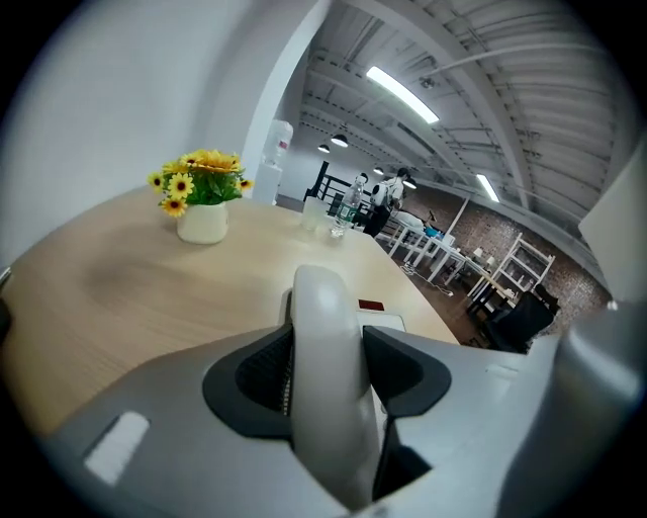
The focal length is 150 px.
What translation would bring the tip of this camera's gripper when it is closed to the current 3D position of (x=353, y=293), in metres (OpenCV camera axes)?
(0.049, 0.029, 0.199)

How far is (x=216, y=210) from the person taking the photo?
24.5 centimetres

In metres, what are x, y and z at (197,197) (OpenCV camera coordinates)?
(-0.223, -0.099, 0.211)

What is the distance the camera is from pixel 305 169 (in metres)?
4.868

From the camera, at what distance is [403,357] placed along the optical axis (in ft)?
0.195

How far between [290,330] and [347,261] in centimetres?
34.9

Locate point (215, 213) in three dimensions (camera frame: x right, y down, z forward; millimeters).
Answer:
(-206, -76, 246)

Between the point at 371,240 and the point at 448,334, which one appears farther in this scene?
the point at 371,240

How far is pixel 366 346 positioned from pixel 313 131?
615.6cm

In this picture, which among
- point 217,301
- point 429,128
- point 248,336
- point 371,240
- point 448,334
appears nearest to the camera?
point 248,336

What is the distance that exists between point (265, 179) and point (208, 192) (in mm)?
1412

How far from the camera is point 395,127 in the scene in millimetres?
2924

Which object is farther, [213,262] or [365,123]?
[365,123]

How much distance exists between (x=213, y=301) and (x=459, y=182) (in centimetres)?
586.9

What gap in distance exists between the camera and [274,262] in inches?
11.74

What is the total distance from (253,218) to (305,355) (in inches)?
17.64

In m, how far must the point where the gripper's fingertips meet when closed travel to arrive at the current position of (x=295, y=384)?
0.052

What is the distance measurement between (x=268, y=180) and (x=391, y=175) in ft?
17.763

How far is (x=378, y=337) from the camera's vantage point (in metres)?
0.078

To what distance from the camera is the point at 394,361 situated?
6.4 cm

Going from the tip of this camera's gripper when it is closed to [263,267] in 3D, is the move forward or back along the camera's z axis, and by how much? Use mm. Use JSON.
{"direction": "forward", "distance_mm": 161}

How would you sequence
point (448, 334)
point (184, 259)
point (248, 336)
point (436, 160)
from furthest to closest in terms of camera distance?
point (436, 160) > point (448, 334) > point (184, 259) > point (248, 336)

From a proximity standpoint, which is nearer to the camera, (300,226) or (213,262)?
(213,262)

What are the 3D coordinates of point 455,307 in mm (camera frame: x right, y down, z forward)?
(2390, 972, 2236)

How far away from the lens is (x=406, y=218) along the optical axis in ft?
9.009

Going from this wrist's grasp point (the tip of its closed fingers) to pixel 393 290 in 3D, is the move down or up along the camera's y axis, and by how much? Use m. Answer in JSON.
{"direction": "down", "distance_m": 0.044}

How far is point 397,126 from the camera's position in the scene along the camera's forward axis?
283.5 cm
